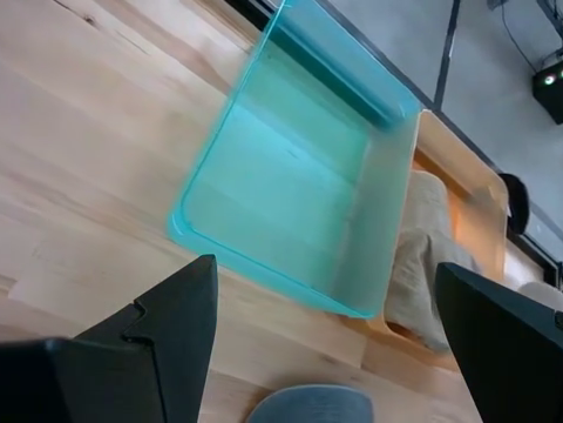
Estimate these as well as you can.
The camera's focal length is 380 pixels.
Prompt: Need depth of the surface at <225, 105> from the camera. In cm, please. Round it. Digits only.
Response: 36

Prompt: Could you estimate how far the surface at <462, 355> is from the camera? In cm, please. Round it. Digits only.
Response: 9

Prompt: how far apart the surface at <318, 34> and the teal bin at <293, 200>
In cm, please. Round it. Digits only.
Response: 17

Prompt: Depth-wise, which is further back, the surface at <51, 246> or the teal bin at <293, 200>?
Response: teal bin at <293, 200>

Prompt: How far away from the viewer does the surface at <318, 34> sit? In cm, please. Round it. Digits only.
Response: 38

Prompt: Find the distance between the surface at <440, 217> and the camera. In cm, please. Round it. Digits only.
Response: 40

